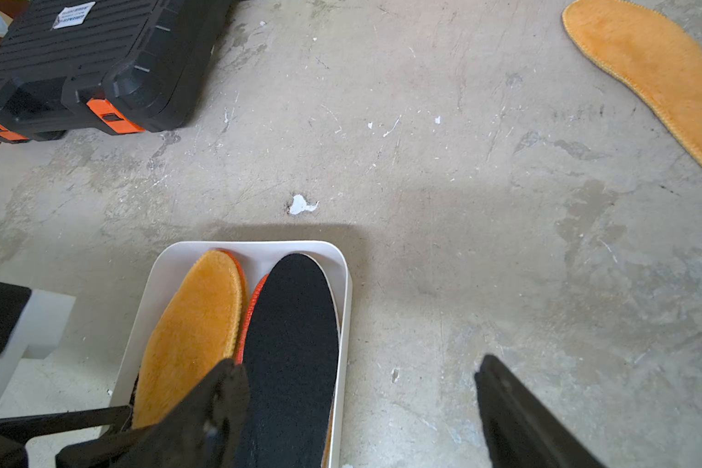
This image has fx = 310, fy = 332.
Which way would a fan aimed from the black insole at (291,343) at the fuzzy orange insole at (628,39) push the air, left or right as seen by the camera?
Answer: Right
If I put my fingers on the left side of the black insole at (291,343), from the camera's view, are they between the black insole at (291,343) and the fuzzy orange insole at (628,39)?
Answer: No
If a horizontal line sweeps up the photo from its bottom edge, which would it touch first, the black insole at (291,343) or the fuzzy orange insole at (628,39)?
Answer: The black insole
